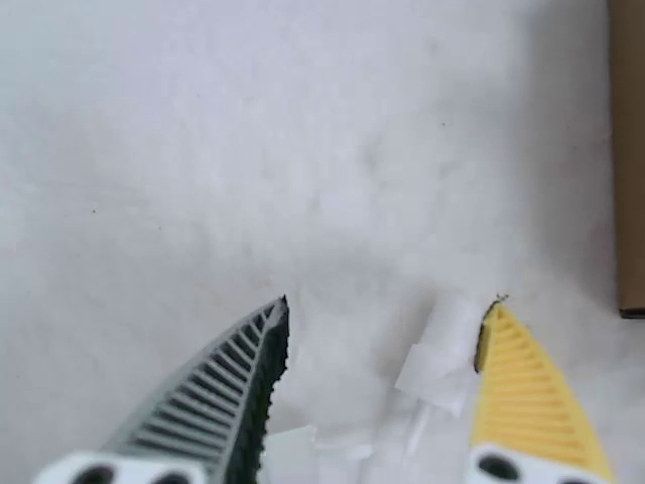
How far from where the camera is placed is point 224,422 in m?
0.09

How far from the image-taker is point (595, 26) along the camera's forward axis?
0.20 metres

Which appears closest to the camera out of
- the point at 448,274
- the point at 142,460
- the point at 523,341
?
the point at 142,460

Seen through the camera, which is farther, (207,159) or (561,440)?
(207,159)

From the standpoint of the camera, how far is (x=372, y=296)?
0.587ft

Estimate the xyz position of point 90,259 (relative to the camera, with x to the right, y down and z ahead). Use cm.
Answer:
(-9.8, 0.7, 19.2)

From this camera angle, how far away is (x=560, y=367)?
16.8 cm

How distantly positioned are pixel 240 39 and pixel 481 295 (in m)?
0.16

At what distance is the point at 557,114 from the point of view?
0.19 m

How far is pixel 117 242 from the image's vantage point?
0.634ft

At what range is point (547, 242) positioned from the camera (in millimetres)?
179

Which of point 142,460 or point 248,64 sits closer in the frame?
point 142,460

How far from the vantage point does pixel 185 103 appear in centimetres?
20.8

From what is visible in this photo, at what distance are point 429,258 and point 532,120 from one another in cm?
7.5

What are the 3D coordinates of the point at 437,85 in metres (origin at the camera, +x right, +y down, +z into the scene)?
(0.050, -0.070, 0.201)

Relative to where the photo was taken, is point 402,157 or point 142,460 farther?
point 402,157

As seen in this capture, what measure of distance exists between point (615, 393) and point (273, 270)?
0.440 feet

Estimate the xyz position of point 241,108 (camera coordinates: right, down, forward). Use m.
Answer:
(-0.037, -0.061, 0.205)

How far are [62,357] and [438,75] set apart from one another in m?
0.20

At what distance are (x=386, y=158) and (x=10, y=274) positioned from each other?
167mm

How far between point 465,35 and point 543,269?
11.0 centimetres

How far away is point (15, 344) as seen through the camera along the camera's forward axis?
0.607 ft

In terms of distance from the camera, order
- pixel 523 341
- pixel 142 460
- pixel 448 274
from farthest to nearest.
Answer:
1. pixel 448 274
2. pixel 523 341
3. pixel 142 460
